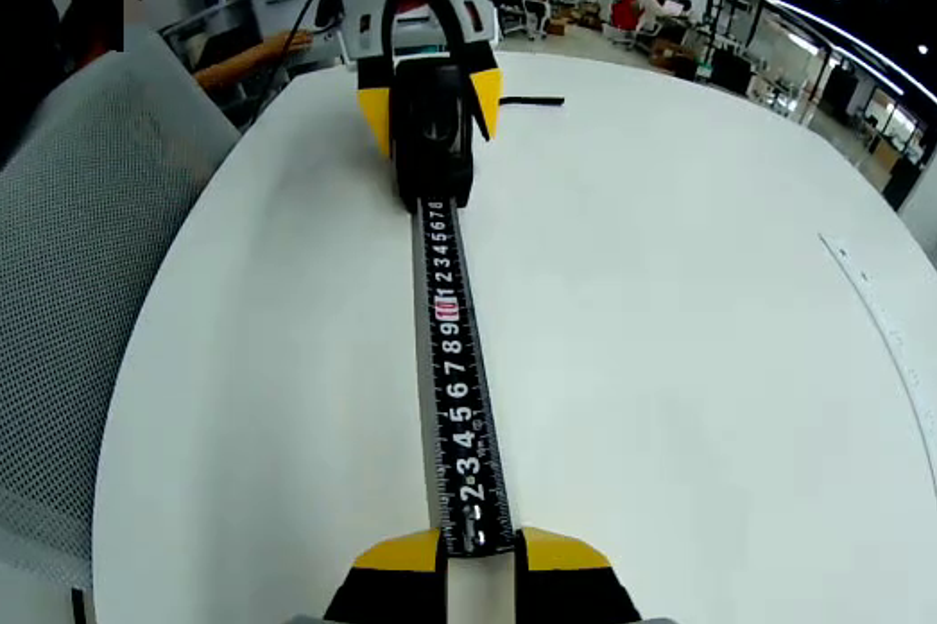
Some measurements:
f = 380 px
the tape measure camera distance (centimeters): 11.6
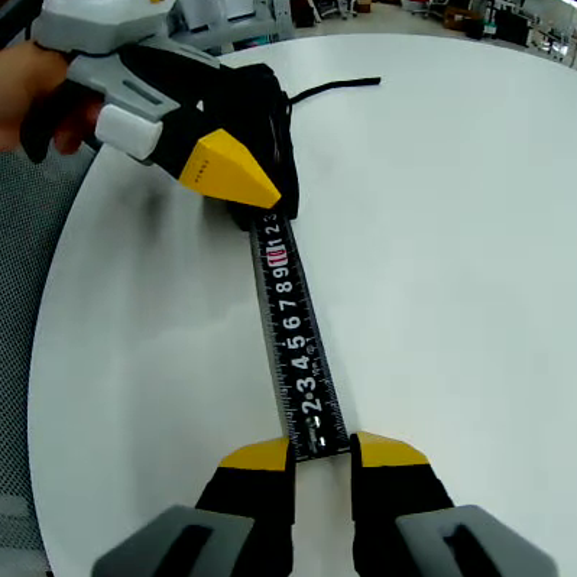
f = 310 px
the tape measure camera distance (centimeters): 11.9
